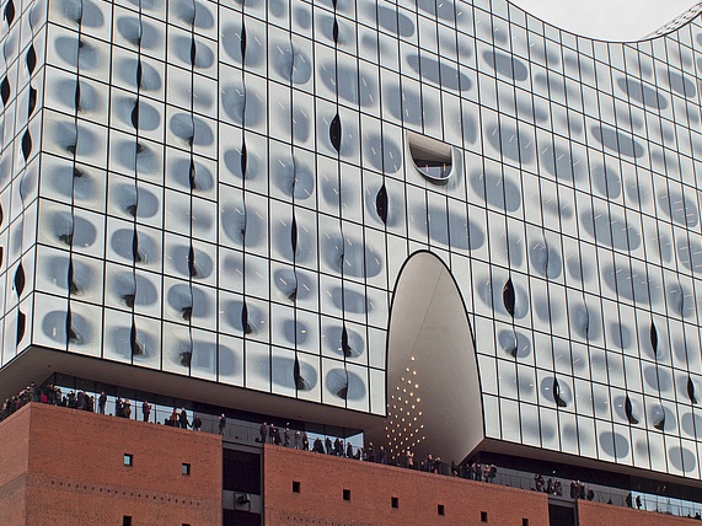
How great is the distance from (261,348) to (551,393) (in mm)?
11372

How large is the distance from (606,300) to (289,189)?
44.2 ft

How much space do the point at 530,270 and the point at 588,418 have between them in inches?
206

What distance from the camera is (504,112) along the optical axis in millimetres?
48935

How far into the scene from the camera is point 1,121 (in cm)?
3997

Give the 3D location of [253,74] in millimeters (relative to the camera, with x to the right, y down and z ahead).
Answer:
(-2906, -5650, 42189)

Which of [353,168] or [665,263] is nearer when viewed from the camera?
[353,168]

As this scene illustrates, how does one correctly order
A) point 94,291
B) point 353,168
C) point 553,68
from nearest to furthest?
point 94,291
point 353,168
point 553,68

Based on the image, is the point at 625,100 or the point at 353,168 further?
the point at 625,100

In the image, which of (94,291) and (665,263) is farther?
(665,263)

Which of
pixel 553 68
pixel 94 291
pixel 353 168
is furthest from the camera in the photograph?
pixel 553 68

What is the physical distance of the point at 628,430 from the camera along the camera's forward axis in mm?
47511

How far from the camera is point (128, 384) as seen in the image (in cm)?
3766

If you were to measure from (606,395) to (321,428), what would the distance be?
11.1 metres

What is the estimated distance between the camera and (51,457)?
1321 inches

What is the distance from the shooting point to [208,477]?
1408 inches

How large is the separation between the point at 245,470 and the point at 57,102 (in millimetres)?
11035

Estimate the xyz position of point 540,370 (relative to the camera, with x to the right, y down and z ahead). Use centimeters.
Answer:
(614, 349, 4568)

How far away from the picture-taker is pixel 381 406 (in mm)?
41075

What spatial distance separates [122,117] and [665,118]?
2469cm

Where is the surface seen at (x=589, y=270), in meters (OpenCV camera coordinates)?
(8.29, 0.28, 48.90)

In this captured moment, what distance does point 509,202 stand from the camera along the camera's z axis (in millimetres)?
47542

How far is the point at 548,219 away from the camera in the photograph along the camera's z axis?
1910 inches
